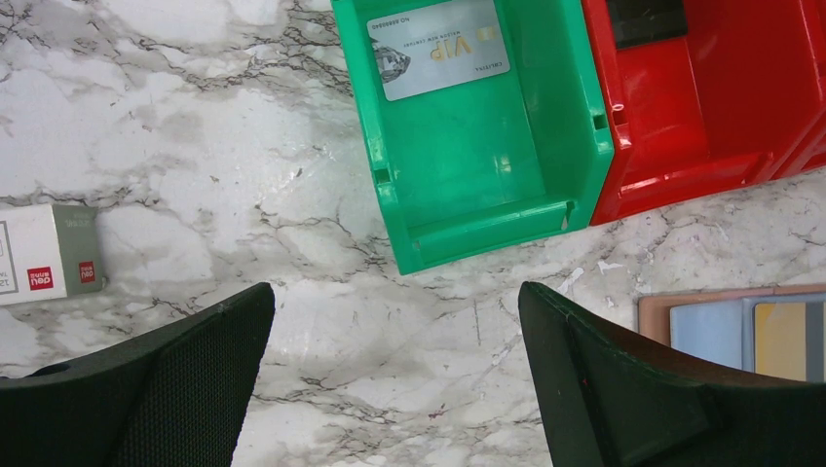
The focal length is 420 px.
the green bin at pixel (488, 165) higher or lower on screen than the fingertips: higher
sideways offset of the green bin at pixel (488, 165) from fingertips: right by 2.2 in
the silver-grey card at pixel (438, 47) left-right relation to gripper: right
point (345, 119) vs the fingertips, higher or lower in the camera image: higher
